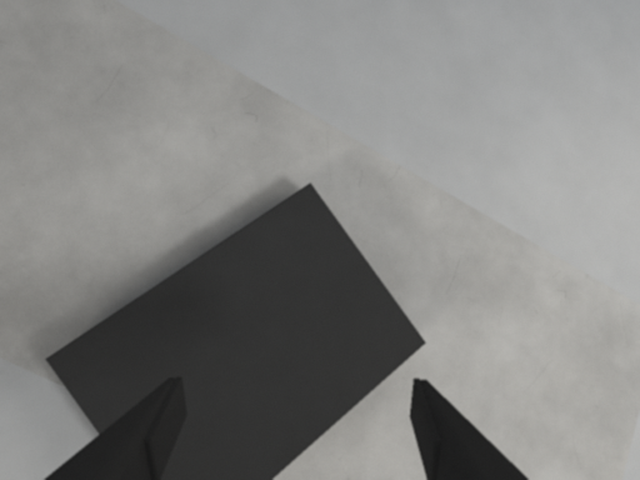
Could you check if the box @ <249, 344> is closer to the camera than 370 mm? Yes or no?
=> yes
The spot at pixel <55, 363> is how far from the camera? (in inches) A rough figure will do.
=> Looks like 8 in.
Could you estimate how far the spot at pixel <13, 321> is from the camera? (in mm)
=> Around 213 mm.
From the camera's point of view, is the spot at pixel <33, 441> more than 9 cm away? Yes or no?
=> yes
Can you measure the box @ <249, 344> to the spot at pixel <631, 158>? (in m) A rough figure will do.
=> Straight line: 0.33 m.
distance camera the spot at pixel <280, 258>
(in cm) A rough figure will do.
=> Close to 23 cm.
